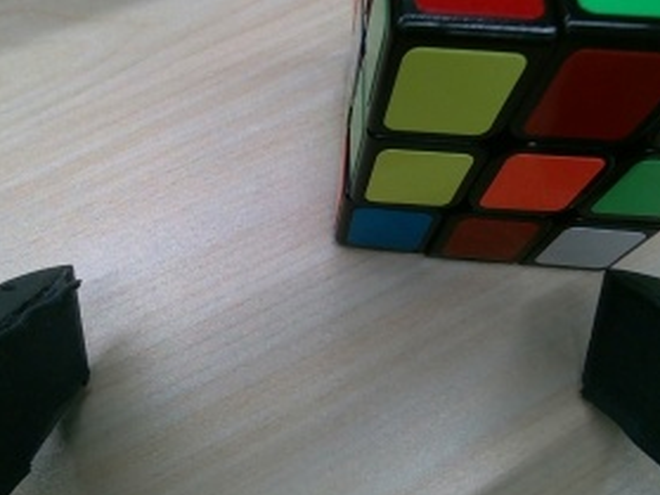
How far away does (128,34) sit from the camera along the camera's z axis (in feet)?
0.44

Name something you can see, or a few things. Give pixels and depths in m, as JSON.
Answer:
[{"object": "cube", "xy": [547, 119], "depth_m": 0.064}]

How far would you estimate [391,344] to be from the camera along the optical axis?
0.332ft

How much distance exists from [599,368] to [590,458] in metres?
0.02

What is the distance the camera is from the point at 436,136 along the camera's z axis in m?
0.07

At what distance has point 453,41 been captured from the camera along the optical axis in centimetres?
5.4

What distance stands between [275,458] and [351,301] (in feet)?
0.11

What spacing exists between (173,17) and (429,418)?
0.12 meters

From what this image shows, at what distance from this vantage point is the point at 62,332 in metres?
0.07

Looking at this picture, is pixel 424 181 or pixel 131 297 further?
pixel 131 297

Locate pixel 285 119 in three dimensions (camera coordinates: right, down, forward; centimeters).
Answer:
(-1.1, -3.1, 12.5)

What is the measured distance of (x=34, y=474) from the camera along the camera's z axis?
8.5 cm

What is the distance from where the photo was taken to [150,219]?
0.11 metres

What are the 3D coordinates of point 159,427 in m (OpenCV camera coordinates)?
(-0.031, 0.033, 0.091)

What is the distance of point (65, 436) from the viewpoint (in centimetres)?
8.8

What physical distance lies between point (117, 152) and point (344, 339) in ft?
0.22
